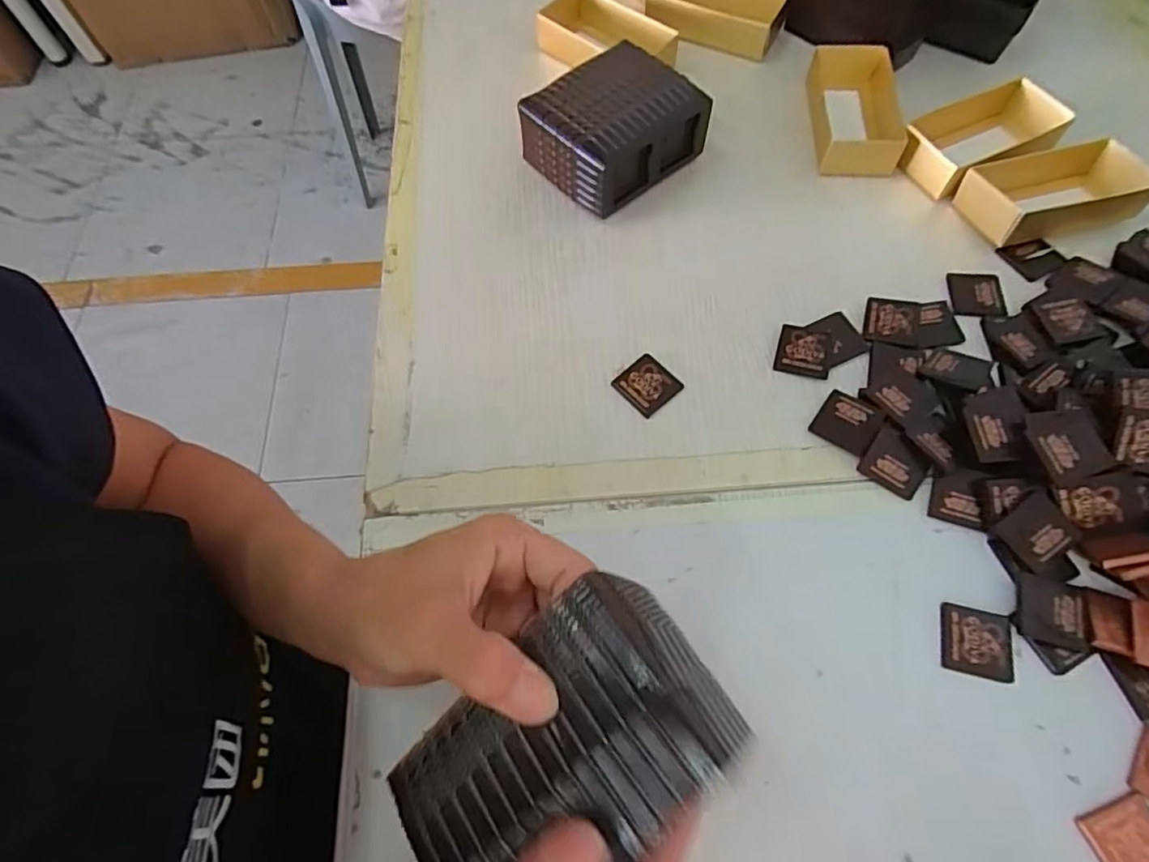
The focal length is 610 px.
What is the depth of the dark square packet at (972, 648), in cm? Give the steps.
Endpoints: (942, 603), (1013, 682)
True span: about 5.5 cm
Span in pixels = sqrt((1013 - 942)^2 + (682 - 603)^2) = 106 px
Depth = focal length * true span / span in pixels = 610 * 5.5 / 106 = 31.7 cm
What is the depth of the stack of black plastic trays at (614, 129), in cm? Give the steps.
Endpoints: (541, 175), (687, 77)
True span: about 13.5 cm
Span in pixels = sqrt((687 - 541)^2 + (175 - 77)^2) = 176 px
Depth = focal length * true span / span in pixels = 610 * 13.5 / 176 = 46.8 cm
